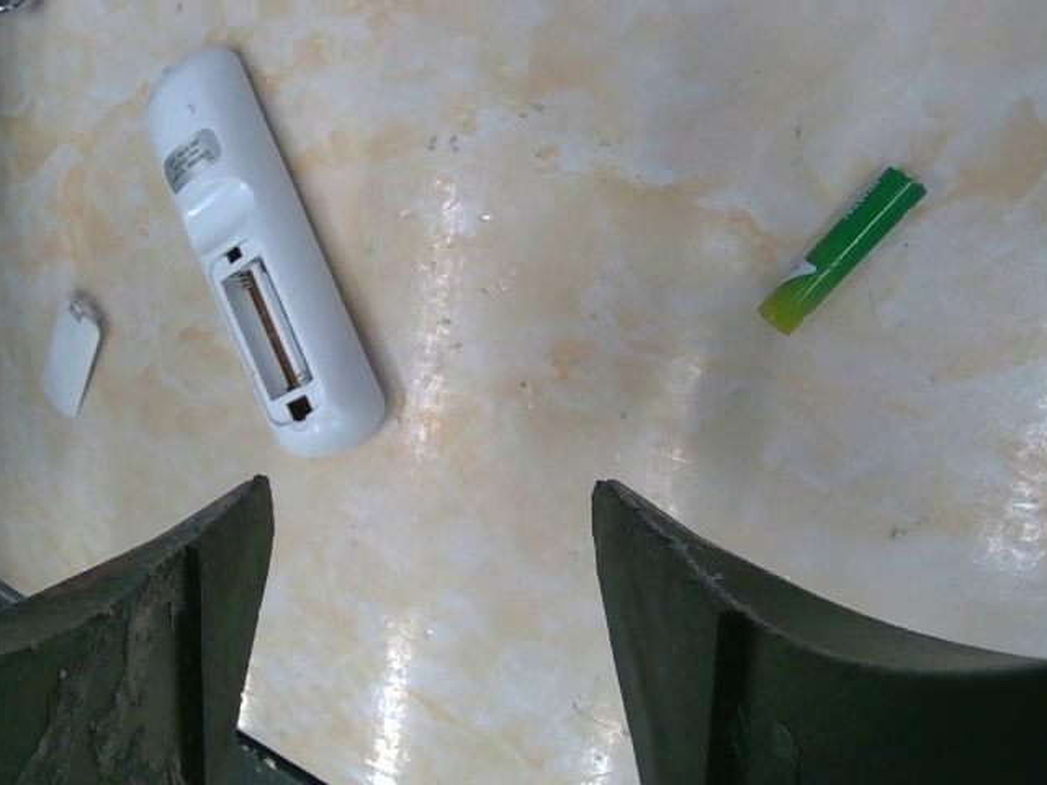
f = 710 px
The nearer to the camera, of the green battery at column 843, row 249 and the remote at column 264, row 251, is the green battery.
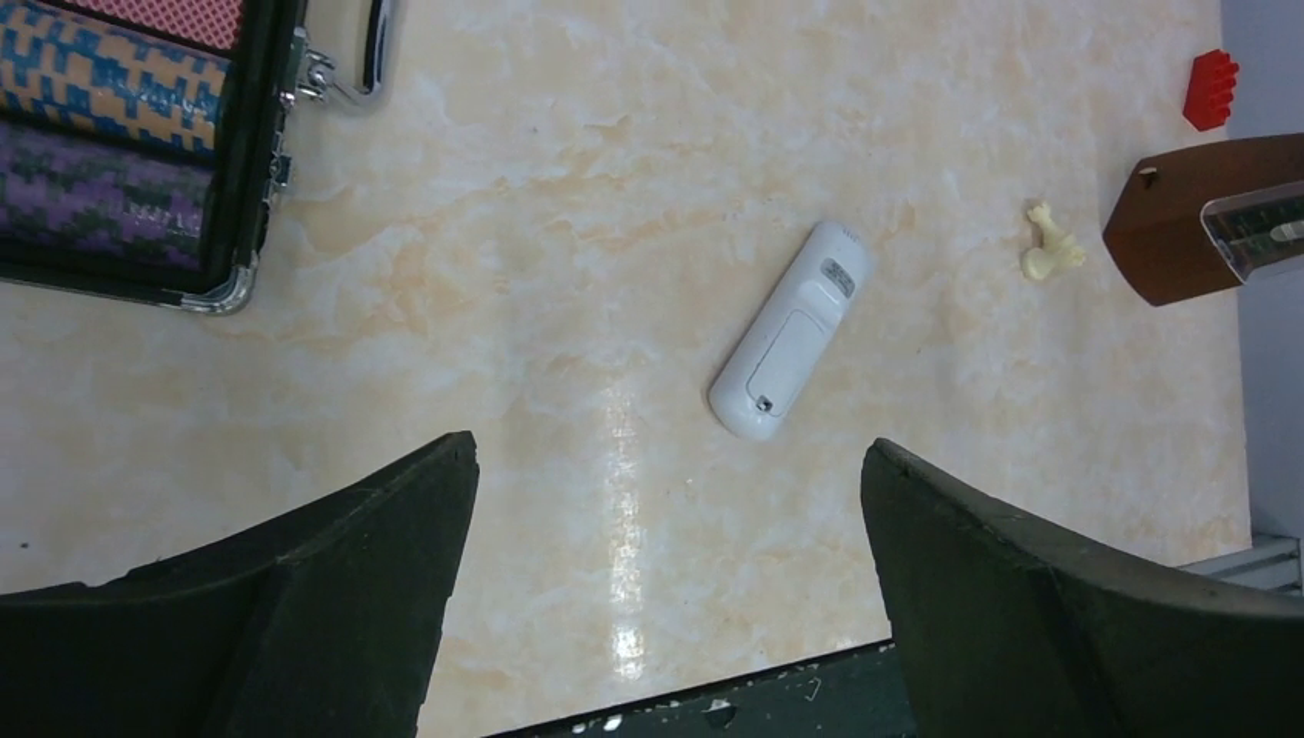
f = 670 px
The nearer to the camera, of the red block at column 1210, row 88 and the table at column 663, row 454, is the table.
